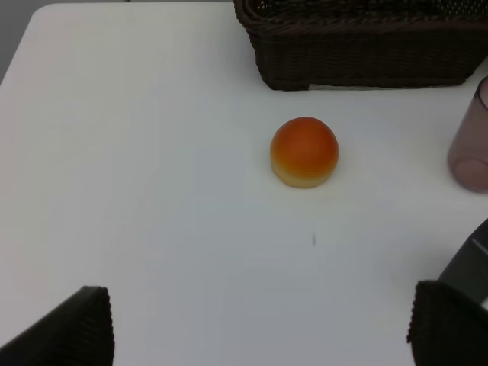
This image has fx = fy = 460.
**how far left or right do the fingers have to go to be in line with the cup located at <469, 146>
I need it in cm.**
right: 19.4 centimeters

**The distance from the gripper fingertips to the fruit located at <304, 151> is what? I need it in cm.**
31.0 centimeters

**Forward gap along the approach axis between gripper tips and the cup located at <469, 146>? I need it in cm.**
29.0 centimeters

